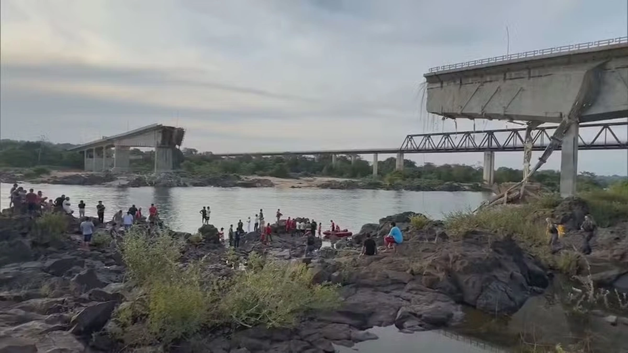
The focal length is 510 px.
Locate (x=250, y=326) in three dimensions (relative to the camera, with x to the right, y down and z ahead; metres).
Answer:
(-1.27, 3.00, 10.16)

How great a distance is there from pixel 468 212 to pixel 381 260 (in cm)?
980

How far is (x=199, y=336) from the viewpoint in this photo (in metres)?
9.50

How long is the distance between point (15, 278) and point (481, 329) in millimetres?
12305

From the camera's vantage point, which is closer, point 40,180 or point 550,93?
point 550,93

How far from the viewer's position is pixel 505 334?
11773mm

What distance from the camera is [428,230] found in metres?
22.5

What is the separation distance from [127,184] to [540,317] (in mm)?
74037

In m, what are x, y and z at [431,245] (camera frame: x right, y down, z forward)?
(4.11, 2.43, 17.75)

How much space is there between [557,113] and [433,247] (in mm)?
14962

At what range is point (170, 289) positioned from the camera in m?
9.38

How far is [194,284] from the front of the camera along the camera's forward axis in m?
10.1

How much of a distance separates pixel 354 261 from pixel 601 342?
766 centimetres

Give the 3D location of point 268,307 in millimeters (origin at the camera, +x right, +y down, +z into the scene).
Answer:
(-919, 2650, 10297)

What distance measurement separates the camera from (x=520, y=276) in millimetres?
15578

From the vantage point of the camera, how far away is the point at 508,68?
97.8 feet

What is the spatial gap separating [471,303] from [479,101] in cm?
2051

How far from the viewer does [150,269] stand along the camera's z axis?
1065cm

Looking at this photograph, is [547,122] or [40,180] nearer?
[547,122]

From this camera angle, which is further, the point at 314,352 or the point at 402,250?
the point at 402,250

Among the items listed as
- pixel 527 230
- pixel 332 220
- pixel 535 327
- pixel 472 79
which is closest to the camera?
pixel 535 327

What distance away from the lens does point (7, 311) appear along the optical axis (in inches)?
391

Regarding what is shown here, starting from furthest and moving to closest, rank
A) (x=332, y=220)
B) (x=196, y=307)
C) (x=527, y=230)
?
1. (x=332, y=220)
2. (x=527, y=230)
3. (x=196, y=307)
